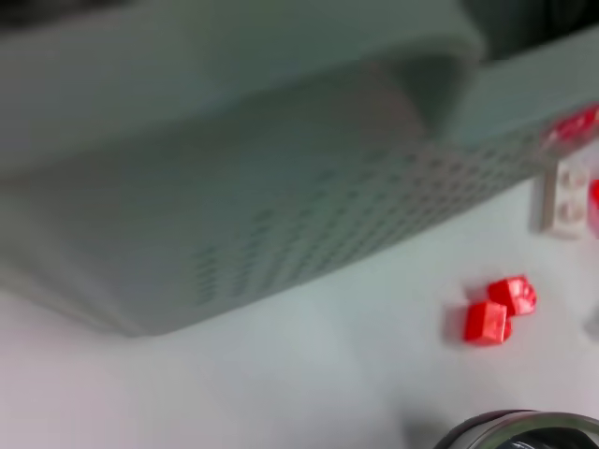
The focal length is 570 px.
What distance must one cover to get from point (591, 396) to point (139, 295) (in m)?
0.205

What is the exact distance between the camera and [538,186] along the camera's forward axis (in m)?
0.266

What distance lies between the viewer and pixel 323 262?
0.188m

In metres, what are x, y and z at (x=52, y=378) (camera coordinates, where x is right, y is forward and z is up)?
(-0.088, 0.210, -0.055)

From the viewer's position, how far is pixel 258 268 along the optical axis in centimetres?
15.1

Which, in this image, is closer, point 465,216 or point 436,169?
point 436,169

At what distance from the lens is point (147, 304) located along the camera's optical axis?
0.141m

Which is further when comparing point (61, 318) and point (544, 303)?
point (544, 303)

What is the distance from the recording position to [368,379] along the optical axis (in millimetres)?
229

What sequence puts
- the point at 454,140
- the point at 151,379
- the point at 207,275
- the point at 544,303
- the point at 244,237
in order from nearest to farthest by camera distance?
the point at 454,140 < the point at 244,237 < the point at 207,275 < the point at 151,379 < the point at 544,303

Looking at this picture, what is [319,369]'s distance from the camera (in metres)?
0.227

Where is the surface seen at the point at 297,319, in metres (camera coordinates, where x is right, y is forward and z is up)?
(0.002, 0.231, -0.037)

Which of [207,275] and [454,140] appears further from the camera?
[207,275]

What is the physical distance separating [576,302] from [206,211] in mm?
219

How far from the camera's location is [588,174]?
0.856 ft

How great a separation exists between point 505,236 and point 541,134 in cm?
11.9

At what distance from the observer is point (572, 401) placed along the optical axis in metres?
0.241

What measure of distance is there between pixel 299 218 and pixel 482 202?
157 mm

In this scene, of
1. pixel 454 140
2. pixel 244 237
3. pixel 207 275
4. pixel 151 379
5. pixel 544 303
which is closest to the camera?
pixel 454 140

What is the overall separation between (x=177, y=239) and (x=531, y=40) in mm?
249

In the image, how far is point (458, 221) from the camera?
0.256 meters

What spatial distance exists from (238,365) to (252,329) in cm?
1.5

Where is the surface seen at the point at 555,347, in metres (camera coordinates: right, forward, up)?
(0.112, 0.246, -0.051)
